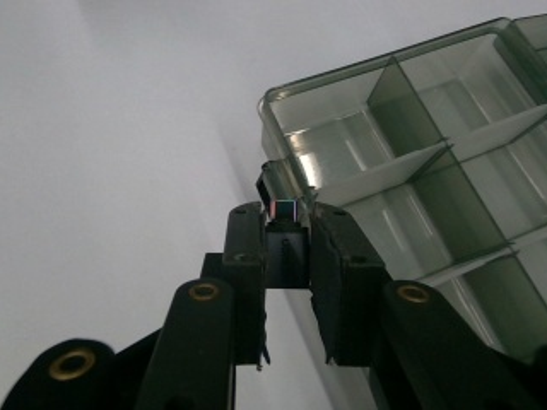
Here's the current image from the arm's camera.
How far back from the lens is the small dark block at (x=284, y=248) in m? Round it.
Answer:
0.09 metres
which is deeper the open box at (x=453, y=171) or the spot at pixel (x=356, y=26)
Answer:
the spot at pixel (x=356, y=26)
Say how far the small dark block at (x=284, y=248) is from the open box at (x=453, y=171). In m, please. Round it.
Answer:
0.10 metres
between the spot at pixel (x=91, y=122) and the spot at pixel (x=103, y=325) which is further from camera
Answer:
the spot at pixel (x=91, y=122)
Check whether the distance from the camera to the spot at pixel (x=258, y=304) exceeds 0.11 metres.
Answer:
nope
